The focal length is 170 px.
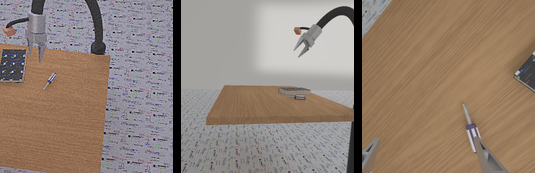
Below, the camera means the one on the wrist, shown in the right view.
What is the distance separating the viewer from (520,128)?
36.2 centimetres

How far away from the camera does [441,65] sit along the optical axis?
0.44m

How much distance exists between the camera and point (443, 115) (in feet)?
1.38

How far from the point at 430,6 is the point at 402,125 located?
345 mm

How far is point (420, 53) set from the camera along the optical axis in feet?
1.52

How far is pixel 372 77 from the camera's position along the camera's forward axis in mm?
511

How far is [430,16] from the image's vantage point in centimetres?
46.5

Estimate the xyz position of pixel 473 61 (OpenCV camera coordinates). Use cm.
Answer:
(6.2, -6.1, 41.0)

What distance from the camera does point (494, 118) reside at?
1.249 ft

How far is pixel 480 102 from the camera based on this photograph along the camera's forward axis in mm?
395

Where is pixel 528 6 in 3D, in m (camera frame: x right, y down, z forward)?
(0.178, -0.179, 0.384)

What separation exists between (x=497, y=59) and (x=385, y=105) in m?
0.33

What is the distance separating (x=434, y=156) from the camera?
1.365 feet

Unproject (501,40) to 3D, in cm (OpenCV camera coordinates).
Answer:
(12.3, -10.7, 39.5)

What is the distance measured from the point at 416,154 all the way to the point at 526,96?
0.997 ft
